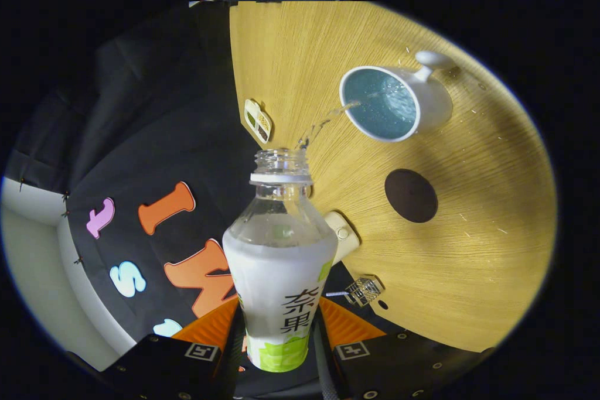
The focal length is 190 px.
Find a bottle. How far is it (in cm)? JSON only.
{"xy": [279, 263], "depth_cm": 7.9}
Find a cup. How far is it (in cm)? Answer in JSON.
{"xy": [388, 102], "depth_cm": 17.4}
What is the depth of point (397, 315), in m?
0.556
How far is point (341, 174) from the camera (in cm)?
40.8
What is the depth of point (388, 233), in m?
0.375
